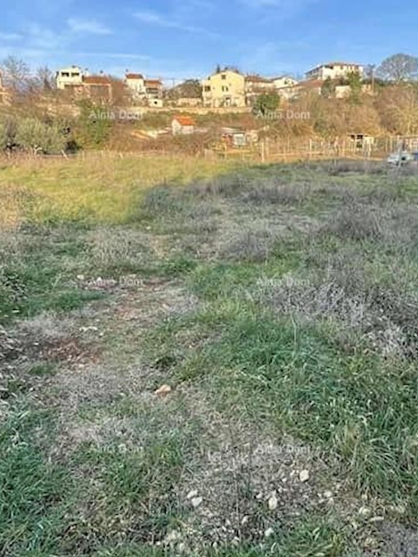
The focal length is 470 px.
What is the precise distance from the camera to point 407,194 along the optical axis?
9.26m

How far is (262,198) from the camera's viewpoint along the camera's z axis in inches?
376

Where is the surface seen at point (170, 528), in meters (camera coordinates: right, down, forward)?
(-0.13, 0.92, 1.90)

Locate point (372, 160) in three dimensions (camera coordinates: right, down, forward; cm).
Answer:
(615, -445, 1659)

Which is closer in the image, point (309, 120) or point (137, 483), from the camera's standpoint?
point (137, 483)

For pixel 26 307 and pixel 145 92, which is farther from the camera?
pixel 145 92

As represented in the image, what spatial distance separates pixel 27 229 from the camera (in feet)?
23.1

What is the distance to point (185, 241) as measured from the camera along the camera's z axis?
6.42 m

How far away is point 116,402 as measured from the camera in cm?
277

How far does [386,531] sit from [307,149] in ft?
62.8

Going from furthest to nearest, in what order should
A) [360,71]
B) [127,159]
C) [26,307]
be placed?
[360,71] → [127,159] → [26,307]

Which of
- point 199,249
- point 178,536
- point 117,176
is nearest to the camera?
point 178,536

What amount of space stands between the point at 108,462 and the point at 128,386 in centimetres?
69

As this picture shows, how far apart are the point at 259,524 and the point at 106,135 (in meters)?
21.4

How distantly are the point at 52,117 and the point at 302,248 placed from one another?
723 inches

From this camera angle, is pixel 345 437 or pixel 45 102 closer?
pixel 345 437

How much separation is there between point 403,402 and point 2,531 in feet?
6.12

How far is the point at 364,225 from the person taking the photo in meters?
6.08

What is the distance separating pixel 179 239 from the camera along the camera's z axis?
6.60 m

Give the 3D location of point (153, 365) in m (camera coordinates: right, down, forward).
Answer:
(-0.34, 0.54, 3.17)

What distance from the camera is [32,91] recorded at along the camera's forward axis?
2439 cm

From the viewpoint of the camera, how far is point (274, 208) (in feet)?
29.0

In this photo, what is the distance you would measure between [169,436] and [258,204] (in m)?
7.25
